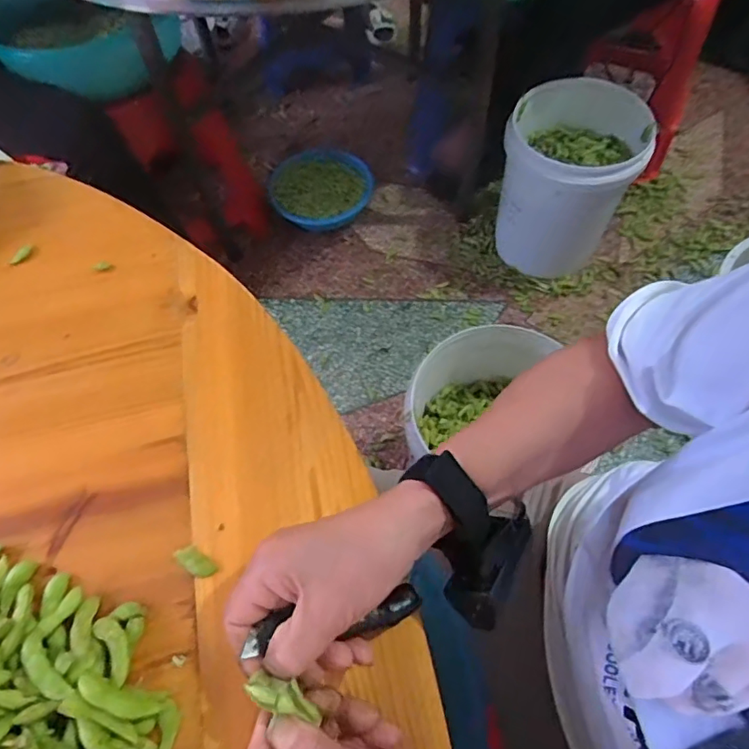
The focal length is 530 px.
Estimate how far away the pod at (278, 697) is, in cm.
28.2
